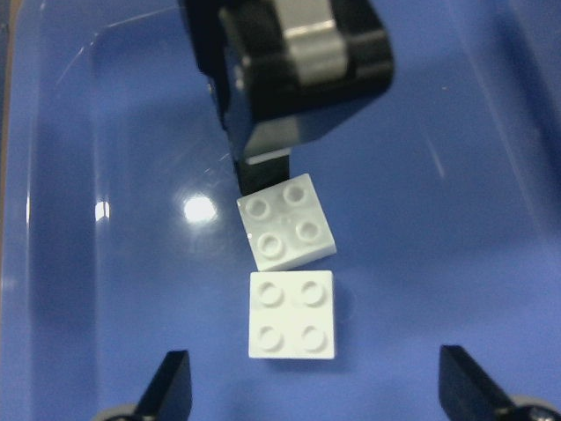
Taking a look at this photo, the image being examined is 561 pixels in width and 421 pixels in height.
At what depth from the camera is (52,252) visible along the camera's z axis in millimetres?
177

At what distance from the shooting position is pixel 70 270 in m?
0.182

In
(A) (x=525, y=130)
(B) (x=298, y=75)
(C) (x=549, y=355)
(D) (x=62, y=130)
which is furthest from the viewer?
(D) (x=62, y=130)

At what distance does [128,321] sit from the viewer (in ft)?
0.602

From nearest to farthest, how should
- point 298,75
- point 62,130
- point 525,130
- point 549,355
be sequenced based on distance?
1. point 298,75
2. point 549,355
3. point 525,130
4. point 62,130

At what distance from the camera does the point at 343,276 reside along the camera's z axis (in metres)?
0.172

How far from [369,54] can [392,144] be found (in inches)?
4.68

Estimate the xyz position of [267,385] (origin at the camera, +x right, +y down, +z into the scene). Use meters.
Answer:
(-0.005, 0.071, 0.166)

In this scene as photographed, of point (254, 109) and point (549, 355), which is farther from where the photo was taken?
point (549, 355)

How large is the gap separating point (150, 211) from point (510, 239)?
0.524ft

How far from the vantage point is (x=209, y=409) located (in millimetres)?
168

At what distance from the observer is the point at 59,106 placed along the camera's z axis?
0.201m

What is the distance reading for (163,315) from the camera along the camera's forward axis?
0.181m

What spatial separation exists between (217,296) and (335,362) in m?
0.057

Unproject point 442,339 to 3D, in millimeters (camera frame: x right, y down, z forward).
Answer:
(64, 51, 159)

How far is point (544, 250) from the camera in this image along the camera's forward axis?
161mm

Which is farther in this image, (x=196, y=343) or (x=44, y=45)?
(x=44, y=45)

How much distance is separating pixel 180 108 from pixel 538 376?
0.196 metres

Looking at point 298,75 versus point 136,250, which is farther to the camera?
point 136,250

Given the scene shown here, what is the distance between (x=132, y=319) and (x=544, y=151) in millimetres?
194

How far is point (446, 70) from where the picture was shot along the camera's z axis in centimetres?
18.9

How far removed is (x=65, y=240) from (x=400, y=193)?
0.494ft

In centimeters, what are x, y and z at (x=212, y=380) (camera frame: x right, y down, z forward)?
(-2.8, 7.1, 17.0)
